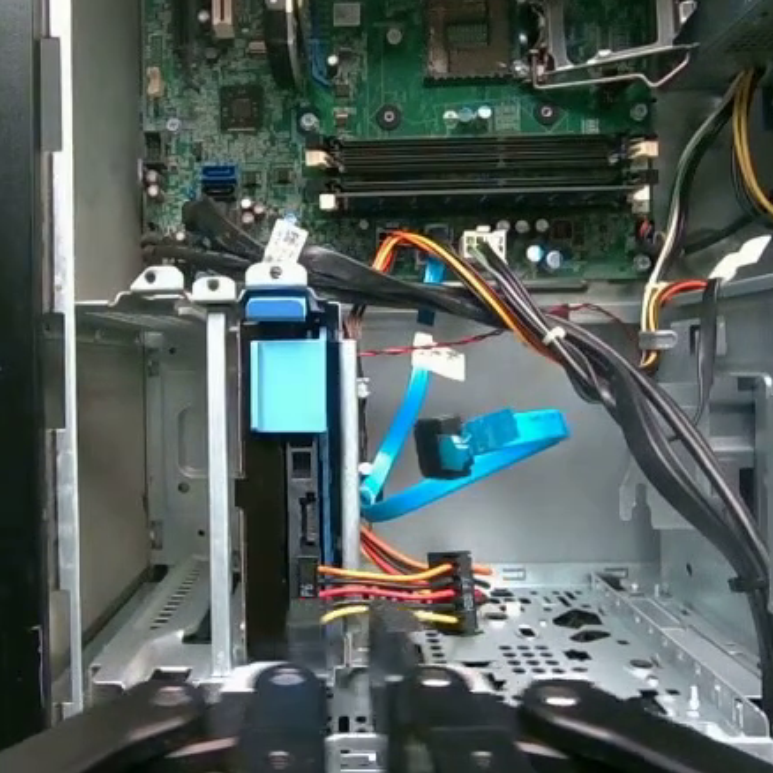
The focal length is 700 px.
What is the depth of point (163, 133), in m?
0.34
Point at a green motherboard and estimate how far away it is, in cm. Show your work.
Pixel: (413, 20)
Edge pixels: (143, 104), (651, 110)
Apparent size = √((651 - 143)² + (110 - 104)²) = 508 px
Physical size ≈ 24.2 cm
Depth = focal length × physical size / apparent size = 700 × 24.2 / 508 = 33.3 cm
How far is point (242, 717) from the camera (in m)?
0.10
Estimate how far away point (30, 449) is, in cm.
18.5
